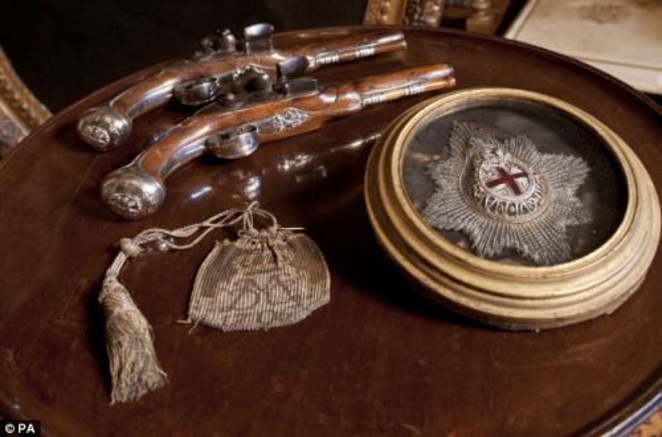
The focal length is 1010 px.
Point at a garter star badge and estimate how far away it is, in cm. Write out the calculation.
Pixel: (507, 196)
Edges: (429, 167), (587, 221)
Span in pixels = √((587 − 429)² + (221 − 167)²) = 167 px
Actual span ≈ 11.9 cm
Depth = focal length × actual span / span in pixels = 1010 × 11.9 / 167 = 72.0 cm
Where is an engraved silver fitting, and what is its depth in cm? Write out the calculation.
Pixel: (131, 192)
Edges: (101, 187), (164, 197)
Span in pixels = √((164 − 101)² + (197 − 187)²) = 64 px
Actual span ≈ 4.8 cm
Depth = focal length × actual span / span in pixels = 1010 × 4.8 / 64 = 75.8 cm
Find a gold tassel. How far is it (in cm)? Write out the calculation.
Pixel: (129, 346)
Edges: (113, 277), (139, 397)
Span in pixels = √((139 − 113)² + (397 − 277)²) = 123 px
Actual span ≈ 8.2 cm
Depth = focal length × actual span / span in pixels = 1010 × 8.2 / 123 = 67.3 cm
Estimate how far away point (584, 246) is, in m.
0.688
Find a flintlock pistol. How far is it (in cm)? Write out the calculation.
Pixel: (254, 127)
Edges: (101, 186), (450, 66)
Span in pixels = √((450 − 101)² + (186 − 66)²) = 369 px
Actual span ≈ 29.7 cm
Depth = focal length × actual span / span in pixels = 1010 × 29.7 / 369 = 81.3 cm
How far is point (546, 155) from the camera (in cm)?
75.2
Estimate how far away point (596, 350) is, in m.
0.680
